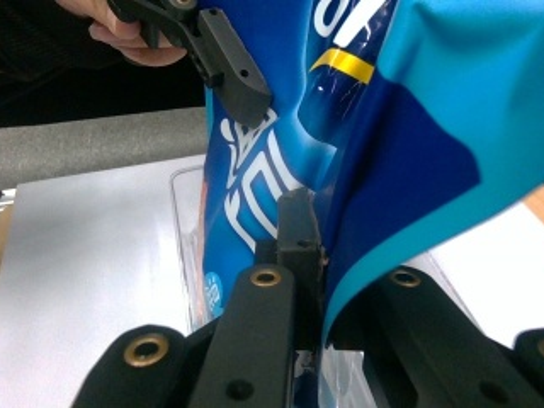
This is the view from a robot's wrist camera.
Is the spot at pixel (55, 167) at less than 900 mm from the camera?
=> no
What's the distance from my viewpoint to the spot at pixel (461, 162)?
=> 47 mm
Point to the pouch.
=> (391, 145)
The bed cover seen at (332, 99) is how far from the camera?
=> not in frame
